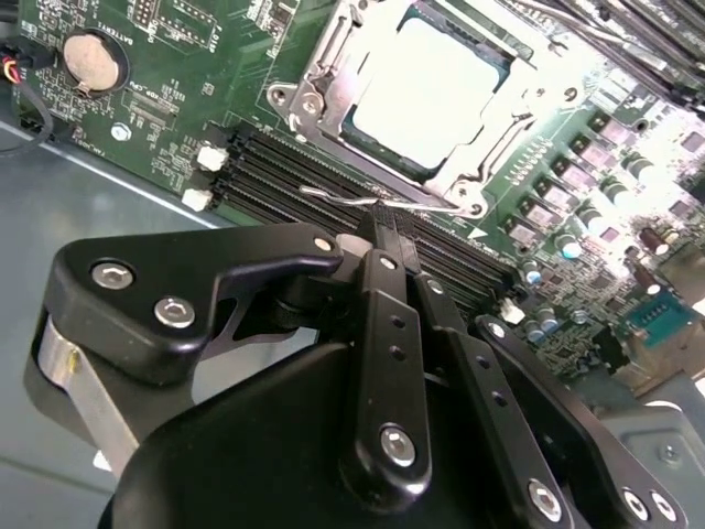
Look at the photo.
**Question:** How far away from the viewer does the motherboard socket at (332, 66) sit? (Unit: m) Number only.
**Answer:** 0.16

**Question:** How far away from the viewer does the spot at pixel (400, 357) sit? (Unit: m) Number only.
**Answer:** 0.08

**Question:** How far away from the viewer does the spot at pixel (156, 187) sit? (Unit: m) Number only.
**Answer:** 0.19

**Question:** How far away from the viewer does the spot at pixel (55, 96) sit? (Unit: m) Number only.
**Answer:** 0.17

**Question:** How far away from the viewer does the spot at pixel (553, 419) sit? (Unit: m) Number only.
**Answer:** 0.10

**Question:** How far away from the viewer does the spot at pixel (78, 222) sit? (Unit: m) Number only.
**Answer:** 0.16

